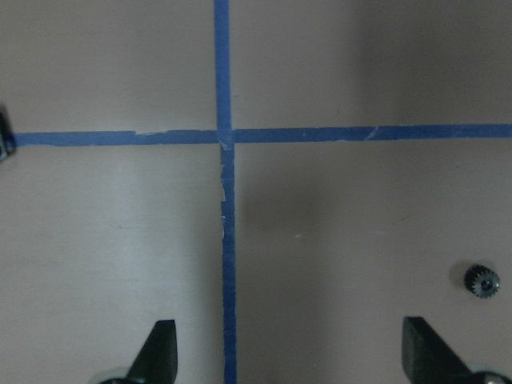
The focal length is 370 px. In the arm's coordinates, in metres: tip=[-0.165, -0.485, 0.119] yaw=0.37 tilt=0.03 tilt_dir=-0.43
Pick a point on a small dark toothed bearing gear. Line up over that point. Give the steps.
Small dark toothed bearing gear: pixel (482, 282)
Spot straight below the gripper: (272, 249)
Gap right in the image ~ 0.156 m
Gap up in the image ~ -0.027 m
Image right, in the arm's axes = (cos(yaw), sin(yaw)) = (cos(0.37), sin(0.37)) = (0.932, 0.362)
Image up, in the arm's axes = (-sin(yaw), cos(yaw)) = (-0.362, 0.932)
Move = gap right * image right + gap up * image up = 0.156 * (0.932, 0.362) + (-0.027) * (-0.362, 0.932) = (0.155, 0.031) m
Target = tip + move = (-0.165, -0.485) + (0.155, 0.031) = (-0.010, -0.454) m
Distance to move = sqrt(0.155**2 + 0.031**2) = 0.158 m
Lined up before the move (within 0.02 m)? 0.158 >= 0.02, so no
